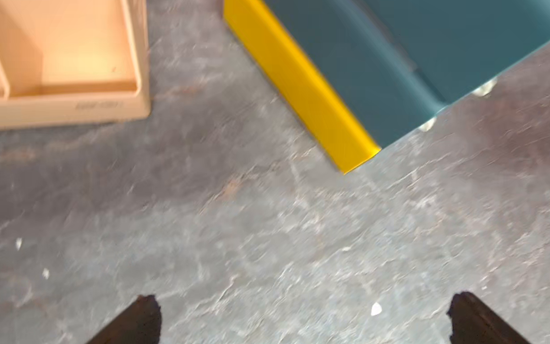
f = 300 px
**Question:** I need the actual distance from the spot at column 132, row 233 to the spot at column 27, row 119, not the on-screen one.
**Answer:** I'd say 115mm.

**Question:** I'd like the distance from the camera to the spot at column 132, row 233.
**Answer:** Approximately 262mm.

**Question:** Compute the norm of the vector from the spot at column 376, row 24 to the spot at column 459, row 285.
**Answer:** My estimate is 265mm.

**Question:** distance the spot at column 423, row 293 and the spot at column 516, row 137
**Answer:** It's about 240mm.

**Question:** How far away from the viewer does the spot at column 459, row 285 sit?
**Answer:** Its depth is about 302mm.

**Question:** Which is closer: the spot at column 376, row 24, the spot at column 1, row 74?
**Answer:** The spot at column 376, row 24 is the nearer one.

